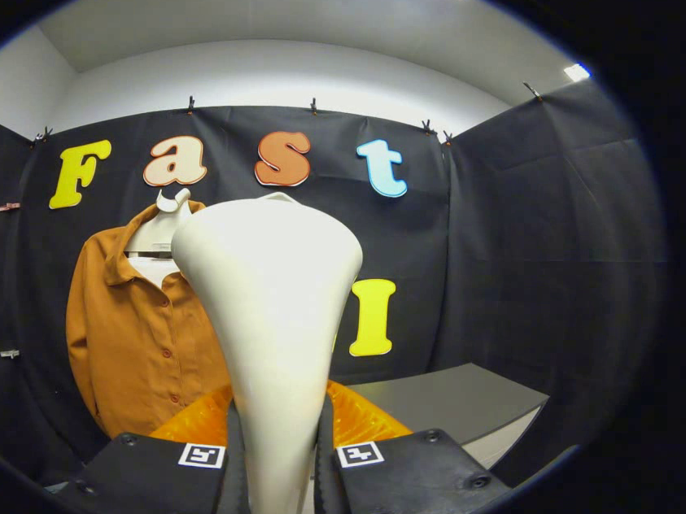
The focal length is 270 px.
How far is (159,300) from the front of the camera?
1.126ft

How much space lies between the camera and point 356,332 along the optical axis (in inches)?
35.60

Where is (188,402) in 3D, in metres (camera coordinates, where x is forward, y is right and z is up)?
(0.320, -0.239, -0.278)

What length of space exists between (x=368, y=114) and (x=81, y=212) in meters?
1.301

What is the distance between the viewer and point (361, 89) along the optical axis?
136.3 centimetres

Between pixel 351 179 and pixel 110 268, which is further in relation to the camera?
pixel 351 179

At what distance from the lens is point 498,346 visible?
76.2 centimetres

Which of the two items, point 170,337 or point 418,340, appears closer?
point 170,337

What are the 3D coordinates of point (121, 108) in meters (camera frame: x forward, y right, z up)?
(0.856, -1.142, 1.002)

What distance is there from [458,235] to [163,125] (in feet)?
4.167

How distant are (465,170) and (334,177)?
586 mm

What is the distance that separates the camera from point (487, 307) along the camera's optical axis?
0.857 meters

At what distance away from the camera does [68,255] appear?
550 mm

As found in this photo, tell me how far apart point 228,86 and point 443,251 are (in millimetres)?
1449

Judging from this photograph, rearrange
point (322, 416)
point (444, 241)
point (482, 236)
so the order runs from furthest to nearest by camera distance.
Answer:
point (444, 241), point (482, 236), point (322, 416)

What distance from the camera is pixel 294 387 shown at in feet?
0.308

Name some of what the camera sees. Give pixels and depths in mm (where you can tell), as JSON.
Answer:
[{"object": "orange-brown buttoned shirt", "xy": [138, 337], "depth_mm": 323}, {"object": "white garment steamer", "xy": [270, 312]}, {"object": "white hanger", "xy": [163, 227]}, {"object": "grey table", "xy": [447, 402], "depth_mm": 430}]

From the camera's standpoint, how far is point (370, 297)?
3.041ft
